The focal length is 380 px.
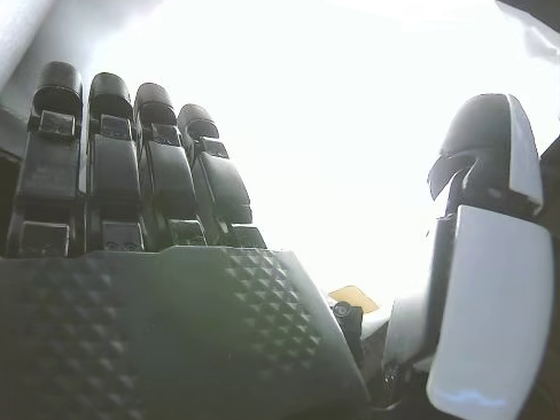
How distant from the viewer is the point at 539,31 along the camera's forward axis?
1.981 ft

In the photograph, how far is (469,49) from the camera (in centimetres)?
60.1

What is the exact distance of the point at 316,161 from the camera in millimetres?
629

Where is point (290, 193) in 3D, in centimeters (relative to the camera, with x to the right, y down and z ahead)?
(1.8, -2.7, 64.6)

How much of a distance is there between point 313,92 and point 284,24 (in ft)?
0.331

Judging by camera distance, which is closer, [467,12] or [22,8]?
[22,8]

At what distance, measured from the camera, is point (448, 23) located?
576 mm

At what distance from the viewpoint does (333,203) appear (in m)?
0.671

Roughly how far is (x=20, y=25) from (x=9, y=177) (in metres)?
0.232

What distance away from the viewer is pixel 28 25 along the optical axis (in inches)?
17.08

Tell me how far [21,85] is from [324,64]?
0.415 metres

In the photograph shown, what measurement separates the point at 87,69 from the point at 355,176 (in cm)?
43.0

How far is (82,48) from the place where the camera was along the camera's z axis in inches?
19.60

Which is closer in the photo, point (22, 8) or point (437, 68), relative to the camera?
point (22, 8)

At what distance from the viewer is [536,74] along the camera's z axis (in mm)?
640

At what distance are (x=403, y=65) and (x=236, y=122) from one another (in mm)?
262

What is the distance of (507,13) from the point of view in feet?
1.931

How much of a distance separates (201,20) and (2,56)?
239 mm

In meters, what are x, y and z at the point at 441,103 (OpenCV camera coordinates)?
(0.257, -0.169, 0.627)

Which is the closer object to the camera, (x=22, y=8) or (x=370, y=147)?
(x=22, y=8)

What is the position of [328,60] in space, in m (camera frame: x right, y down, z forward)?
(0.069, -0.213, 0.560)
